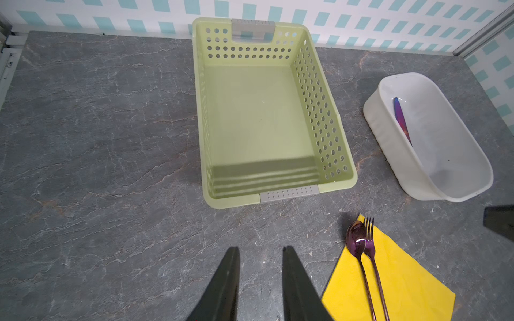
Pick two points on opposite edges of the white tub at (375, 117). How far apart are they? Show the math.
True span ≈ 16.6 cm
Opposite edges: (389, 164), (460, 117)
Span in pixels = √((460 − 389)² + (164 − 117)²) = 85 px
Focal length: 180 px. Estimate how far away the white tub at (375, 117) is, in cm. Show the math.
Distance from the camera = focal length × true span ÷ span in pixels = 180 × 16.6 ÷ 85 = 35.2 cm
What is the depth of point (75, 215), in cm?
24.7
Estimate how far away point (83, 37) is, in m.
0.344
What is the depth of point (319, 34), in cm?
48.1
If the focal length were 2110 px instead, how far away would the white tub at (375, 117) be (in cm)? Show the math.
Distance from the camera = focal length × true span ÷ span in pixels = 2110 × 16.6 ÷ 85 = 412.1 cm
